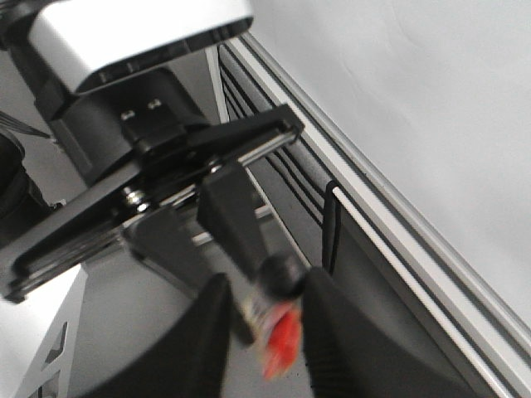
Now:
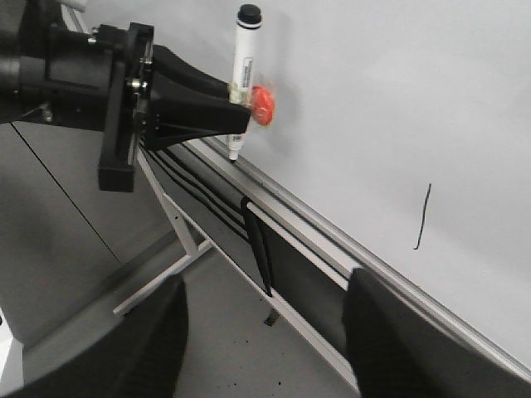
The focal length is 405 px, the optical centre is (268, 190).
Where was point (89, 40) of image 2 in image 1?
moved
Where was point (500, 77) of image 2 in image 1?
out of view
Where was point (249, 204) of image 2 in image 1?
[335, 189]
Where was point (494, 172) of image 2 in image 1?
out of view
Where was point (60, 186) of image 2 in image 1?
hidden
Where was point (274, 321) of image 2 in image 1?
hidden
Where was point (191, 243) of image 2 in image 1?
hidden
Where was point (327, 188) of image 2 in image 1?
[454, 201]
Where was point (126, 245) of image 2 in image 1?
hidden
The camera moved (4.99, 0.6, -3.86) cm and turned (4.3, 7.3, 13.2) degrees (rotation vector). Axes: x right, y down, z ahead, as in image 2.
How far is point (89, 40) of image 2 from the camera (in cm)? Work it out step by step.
Same point in image 1: it moved, so can't triangulate
Depth: about 23.7 cm
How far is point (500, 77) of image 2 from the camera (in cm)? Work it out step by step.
Same point in image 1: out of view, so can't triangulate
Depth: about 18.9 cm
